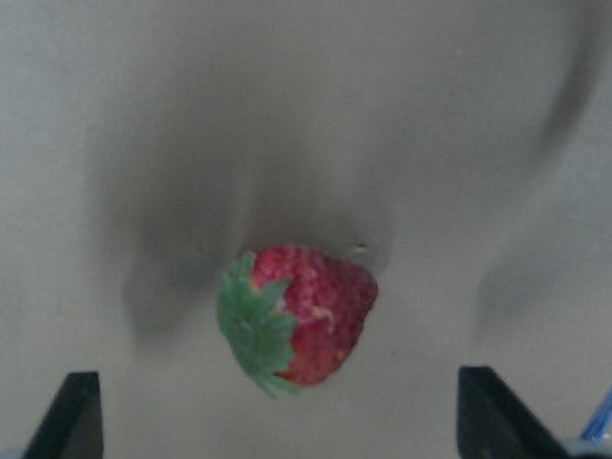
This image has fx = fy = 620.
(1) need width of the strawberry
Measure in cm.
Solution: 3.1 cm.
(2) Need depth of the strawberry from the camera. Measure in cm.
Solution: 12.8 cm.
